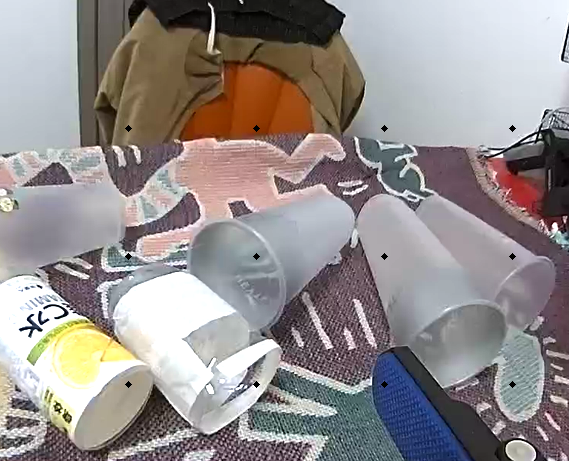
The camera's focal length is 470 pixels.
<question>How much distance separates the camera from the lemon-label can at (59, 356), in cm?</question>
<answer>~22.9 cm</answer>
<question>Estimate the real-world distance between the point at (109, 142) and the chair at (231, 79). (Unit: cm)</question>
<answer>~34.2 cm</answer>
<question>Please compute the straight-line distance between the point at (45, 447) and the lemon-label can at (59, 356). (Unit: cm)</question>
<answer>~6.8 cm</answer>
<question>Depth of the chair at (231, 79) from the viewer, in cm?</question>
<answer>~109.8 cm</answer>
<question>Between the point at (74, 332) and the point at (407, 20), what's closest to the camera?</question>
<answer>the point at (74, 332)</answer>
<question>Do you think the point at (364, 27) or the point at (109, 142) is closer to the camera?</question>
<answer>the point at (109, 142)</answer>
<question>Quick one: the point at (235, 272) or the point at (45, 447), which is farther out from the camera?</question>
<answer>the point at (235, 272)</answer>
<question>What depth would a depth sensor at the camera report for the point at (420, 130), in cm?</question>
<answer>~135.4 cm</answer>
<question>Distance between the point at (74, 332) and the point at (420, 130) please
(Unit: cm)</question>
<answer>~127.9 cm</answer>
